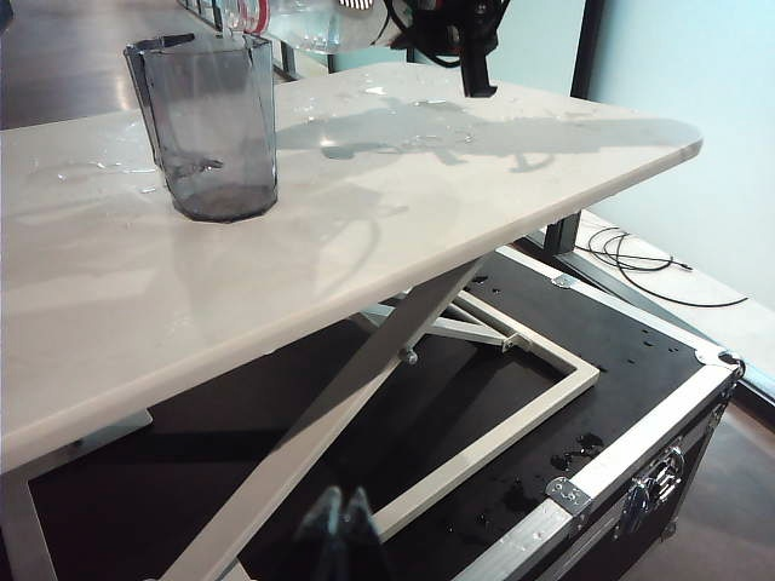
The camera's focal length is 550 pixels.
Q: Grasp planning: width of the grey-tinted mug? (Unit: centimetres) Format: JSON
A: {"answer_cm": 7.5}
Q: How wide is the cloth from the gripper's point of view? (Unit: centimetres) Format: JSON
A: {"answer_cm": null}
